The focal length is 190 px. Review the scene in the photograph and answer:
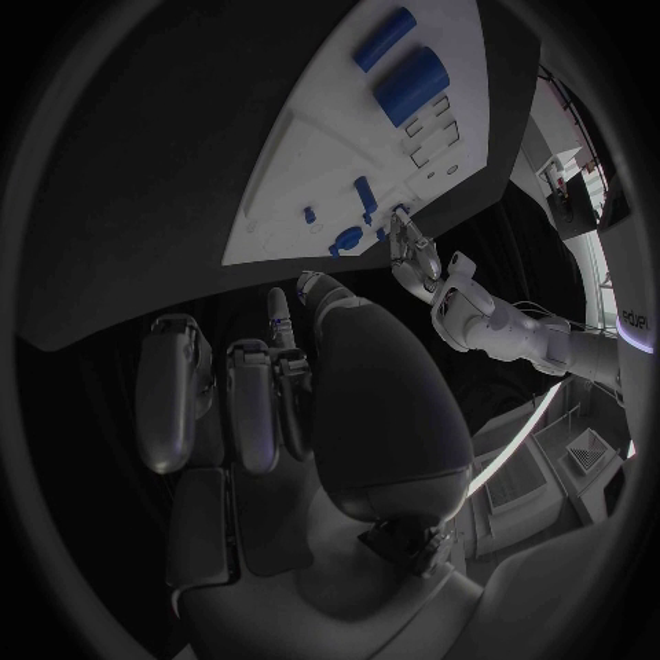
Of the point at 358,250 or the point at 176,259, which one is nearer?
the point at 176,259

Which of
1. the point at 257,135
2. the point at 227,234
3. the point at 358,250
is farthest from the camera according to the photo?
the point at 358,250

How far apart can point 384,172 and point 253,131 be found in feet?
0.590

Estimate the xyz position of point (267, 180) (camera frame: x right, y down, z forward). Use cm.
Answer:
(-5.3, -11.0, 14.5)

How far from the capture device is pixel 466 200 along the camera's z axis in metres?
0.402

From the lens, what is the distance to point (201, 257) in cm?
21.9

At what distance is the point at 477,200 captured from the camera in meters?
0.423

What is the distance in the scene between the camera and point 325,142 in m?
0.132

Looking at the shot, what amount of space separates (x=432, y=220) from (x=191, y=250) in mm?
610

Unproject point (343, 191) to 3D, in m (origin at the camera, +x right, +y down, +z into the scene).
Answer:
(0.023, -0.140, 0.209)

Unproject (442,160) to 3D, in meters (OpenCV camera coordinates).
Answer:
(0.177, -0.206, 0.201)

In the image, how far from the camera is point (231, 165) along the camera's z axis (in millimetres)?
131

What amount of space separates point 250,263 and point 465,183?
499 mm

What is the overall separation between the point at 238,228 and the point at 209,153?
3.81 inches

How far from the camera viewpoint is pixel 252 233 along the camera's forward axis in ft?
0.736

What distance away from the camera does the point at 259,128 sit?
0.113m

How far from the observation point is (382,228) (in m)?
0.397

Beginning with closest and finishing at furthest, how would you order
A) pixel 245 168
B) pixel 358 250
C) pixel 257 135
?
pixel 257 135, pixel 245 168, pixel 358 250

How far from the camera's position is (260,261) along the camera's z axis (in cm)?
31.5

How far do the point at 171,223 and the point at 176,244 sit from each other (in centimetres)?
3.3

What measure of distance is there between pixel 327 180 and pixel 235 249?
0.493ft

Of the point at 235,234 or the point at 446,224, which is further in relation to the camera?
the point at 446,224

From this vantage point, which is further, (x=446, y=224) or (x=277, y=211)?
(x=446, y=224)
